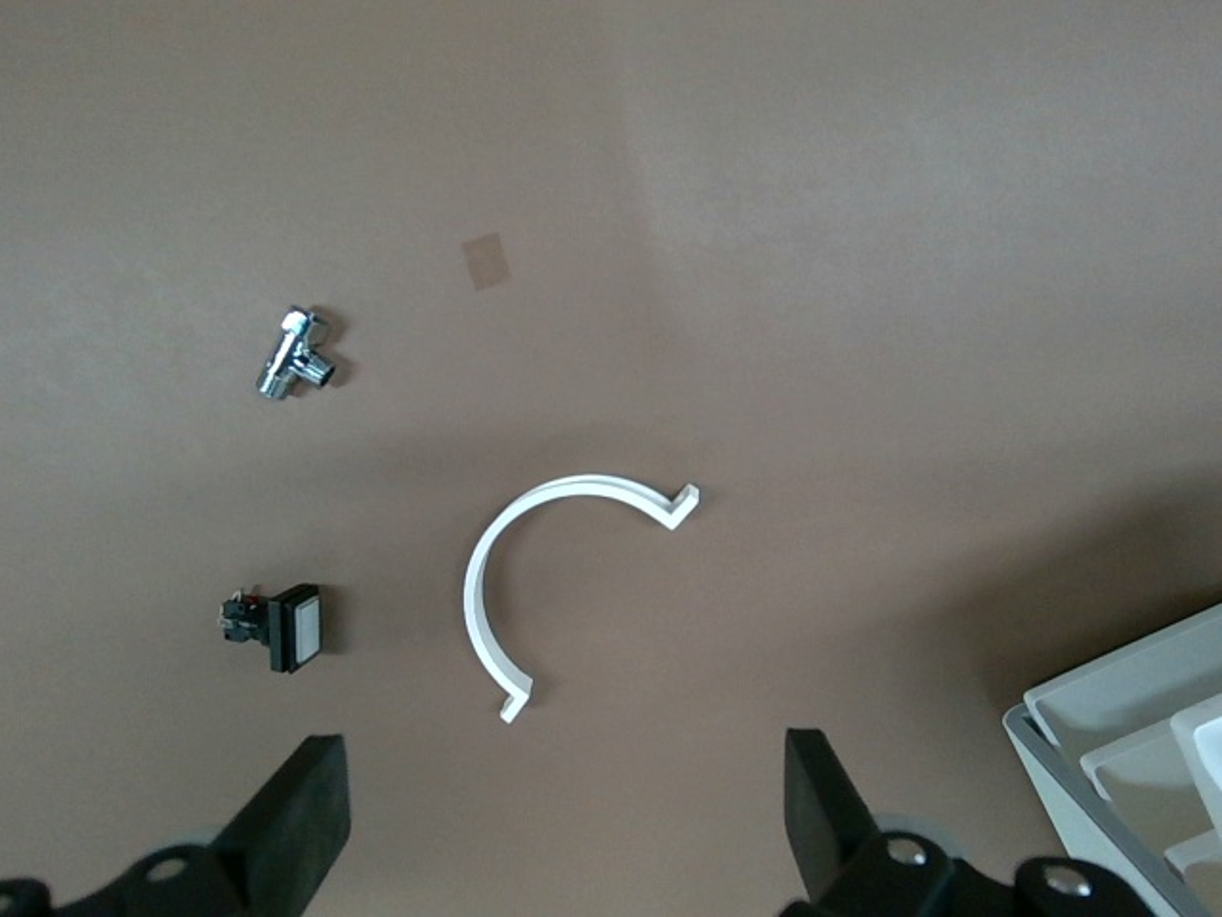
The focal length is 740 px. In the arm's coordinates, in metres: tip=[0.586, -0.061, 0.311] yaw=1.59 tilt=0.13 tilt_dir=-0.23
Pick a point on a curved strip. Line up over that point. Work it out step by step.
Curved strip: at (583, 486)
Going straight down, the gripper lands at: (615, 460)
Offset right in the image ≈ -0.020 m
Offset up in the image ≈ -0.013 m
Image right, in the arm's axes = (cos(yaw), sin(yaw)) = (cos(1.59), sin(1.59)) = (-0.019, 1.000)
Image up, in the arm's axes = (-sin(yaw), cos(yaw)) = (-1.000, -0.019)
Move = offset right · image right + offset up · image up = -0.020 · (-0.019, 1.000) + (-0.013) · (-1.000, -0.019) = (0.013, -0.020) m
Goal = tip + move = (0.586, -0.061) + (0.013, -0.020) = (0.599, -0.081) m
Length of the move = √(0.013² + (-0.020)²) = 0.024 m
Lined up to begin with (within 0.02 m)? 0.024 ≥ 0.02, so no
